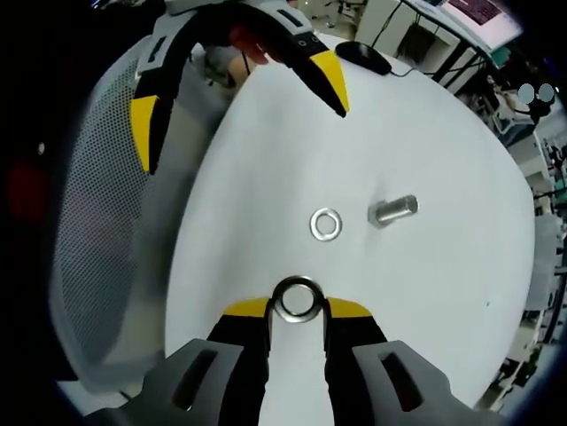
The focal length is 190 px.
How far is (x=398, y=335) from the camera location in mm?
185

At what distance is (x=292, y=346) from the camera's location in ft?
0.592

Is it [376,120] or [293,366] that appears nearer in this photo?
[293,366]

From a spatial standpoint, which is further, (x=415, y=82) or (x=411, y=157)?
(x=415, y=82)

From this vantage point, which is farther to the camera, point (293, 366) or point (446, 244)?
point (446, 244)

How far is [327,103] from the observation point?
111 mm

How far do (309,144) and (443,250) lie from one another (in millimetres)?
241

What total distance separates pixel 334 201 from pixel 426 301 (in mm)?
197

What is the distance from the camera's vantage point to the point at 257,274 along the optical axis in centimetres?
19.1

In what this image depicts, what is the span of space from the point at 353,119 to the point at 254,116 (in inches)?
5.18

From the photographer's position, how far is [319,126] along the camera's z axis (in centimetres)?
21.7

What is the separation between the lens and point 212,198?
0.655ft

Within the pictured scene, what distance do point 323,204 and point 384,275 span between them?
11.3 centimetres

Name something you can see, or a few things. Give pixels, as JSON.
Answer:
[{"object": "silver metal ring washer", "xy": [299, 299]}]

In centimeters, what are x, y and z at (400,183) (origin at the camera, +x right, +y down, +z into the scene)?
(14.3, -4.4, 21.3)

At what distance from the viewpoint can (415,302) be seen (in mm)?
193

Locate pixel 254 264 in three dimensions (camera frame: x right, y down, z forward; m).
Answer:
(-0.038, 0.051, 0.192)

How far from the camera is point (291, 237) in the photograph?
0.648 feet
